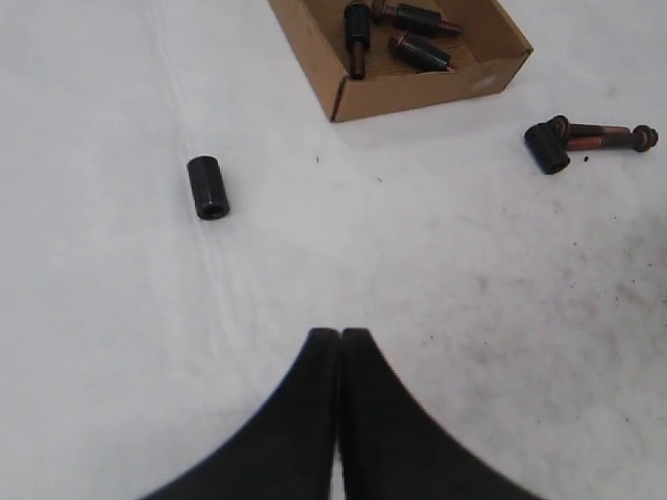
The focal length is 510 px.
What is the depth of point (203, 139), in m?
0.318
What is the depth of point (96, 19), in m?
0.352
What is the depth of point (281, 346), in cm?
26.0
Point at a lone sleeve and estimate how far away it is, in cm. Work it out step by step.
Position in the image: (206, 186)
Edge pixels: (201, 156), (214, 219)
Size in the image = sqrt((214 - 201)**2 + (219 - 156)**2) = 64 px
Actual size ~ 3.6 cm
Depth = focal length * actual size / size in the image = 510 * 3.6 / 64 = 28.7 cm
